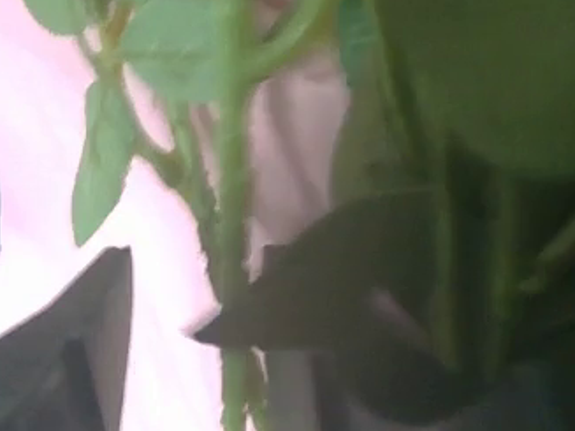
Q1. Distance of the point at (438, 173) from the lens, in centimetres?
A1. Roughly 9.5cm.

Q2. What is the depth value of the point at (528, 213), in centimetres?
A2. Roughly 9.0cm.

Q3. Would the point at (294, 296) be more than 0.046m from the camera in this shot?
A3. Yes.

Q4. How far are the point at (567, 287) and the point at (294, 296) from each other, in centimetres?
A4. Roughly 3.5cm.

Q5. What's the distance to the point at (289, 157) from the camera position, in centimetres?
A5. Roughly 13.1cm.

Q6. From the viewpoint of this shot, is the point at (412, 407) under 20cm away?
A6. Yes.

